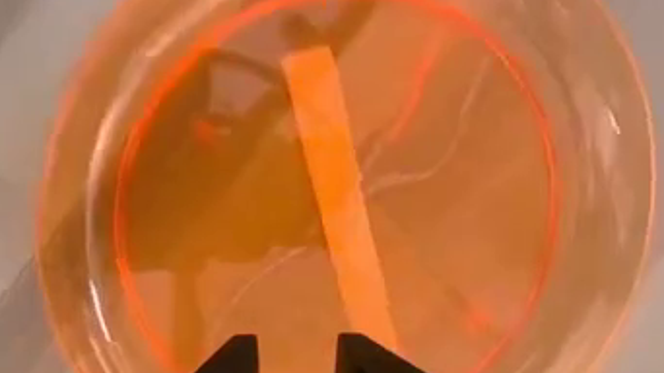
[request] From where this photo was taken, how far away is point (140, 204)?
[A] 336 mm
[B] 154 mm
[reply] B
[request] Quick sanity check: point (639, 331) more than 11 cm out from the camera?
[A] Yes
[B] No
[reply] A
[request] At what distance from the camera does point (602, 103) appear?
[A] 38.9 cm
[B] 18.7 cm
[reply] B
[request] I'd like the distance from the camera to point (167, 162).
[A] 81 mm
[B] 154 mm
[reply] B
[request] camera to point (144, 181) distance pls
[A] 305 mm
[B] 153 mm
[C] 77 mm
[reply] B
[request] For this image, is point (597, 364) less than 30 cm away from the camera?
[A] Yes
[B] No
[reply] A
